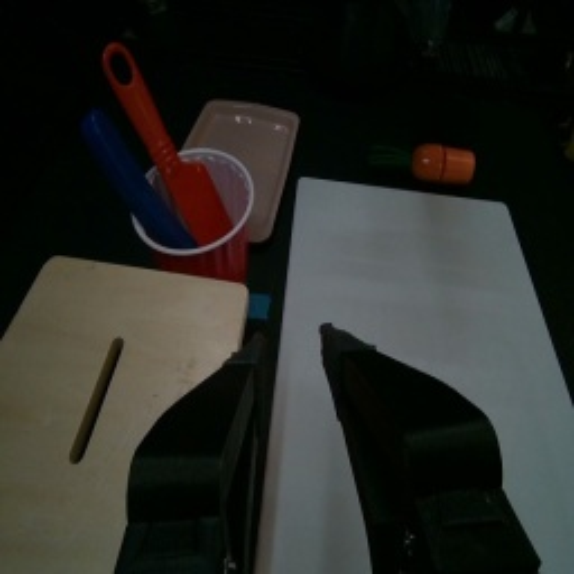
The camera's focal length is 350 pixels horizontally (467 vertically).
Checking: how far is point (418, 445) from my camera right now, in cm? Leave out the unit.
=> 7.2
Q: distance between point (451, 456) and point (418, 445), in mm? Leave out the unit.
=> 7
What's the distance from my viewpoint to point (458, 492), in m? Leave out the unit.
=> 0.071
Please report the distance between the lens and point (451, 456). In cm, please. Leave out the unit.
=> 7.1
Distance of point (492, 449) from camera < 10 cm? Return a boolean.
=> true
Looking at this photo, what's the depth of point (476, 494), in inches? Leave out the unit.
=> 2.8
